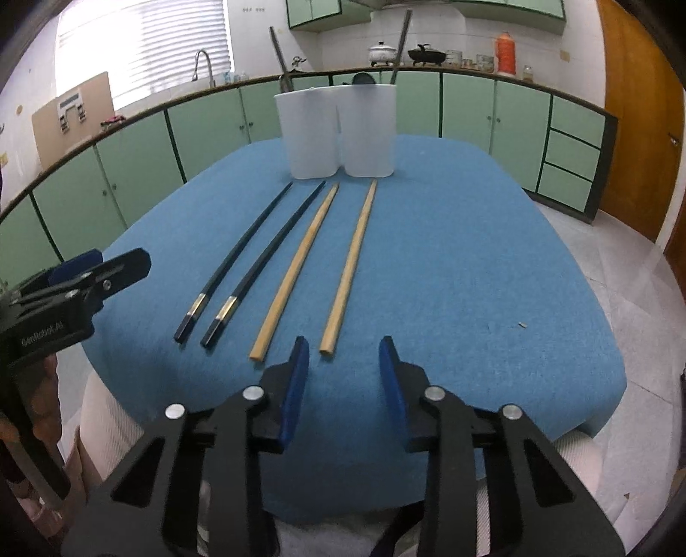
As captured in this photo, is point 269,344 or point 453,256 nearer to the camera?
point 269,344

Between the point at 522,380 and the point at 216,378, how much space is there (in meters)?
0.172

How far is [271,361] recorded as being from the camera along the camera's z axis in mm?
139

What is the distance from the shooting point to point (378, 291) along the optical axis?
172 mm

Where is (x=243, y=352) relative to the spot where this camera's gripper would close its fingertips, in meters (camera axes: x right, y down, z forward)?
(-0.061, 0.006, 0.014)

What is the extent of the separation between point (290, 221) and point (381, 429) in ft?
0.640

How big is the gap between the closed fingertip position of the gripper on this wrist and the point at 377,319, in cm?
3.5

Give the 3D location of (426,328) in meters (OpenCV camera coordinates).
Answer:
(0.048, 0.027, 0.147)

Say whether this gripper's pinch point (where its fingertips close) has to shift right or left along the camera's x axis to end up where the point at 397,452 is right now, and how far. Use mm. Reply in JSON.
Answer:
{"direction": "right", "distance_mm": 23}

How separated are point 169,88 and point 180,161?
77.9 centimetres

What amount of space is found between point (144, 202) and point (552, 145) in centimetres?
238.7

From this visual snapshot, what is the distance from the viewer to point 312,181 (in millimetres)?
324

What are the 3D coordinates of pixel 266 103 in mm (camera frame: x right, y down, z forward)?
(-519, -1172, 1393)

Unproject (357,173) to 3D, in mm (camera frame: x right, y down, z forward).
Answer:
(16, -139, 321)

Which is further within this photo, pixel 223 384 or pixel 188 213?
pixel 188 213

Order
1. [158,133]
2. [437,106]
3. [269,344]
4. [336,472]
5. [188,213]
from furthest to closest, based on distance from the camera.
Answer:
[437,106] → [158,133] → [188,213] → [269,344] → [336,472]

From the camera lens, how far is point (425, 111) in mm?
1473

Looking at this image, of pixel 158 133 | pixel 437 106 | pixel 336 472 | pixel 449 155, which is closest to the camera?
pixel 336 472

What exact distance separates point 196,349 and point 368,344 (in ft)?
0.356

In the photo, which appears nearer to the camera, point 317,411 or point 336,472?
point 336,472

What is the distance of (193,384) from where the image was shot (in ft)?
0.419

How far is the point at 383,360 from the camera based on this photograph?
114mm

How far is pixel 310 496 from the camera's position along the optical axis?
8.6 centimetres

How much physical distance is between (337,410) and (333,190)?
23.8cm

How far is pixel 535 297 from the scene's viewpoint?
6.08 inches

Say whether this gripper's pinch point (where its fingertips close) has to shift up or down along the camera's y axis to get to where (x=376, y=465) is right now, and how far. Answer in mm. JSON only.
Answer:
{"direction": "down", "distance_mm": 45}

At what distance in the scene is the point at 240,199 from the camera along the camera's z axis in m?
0.307
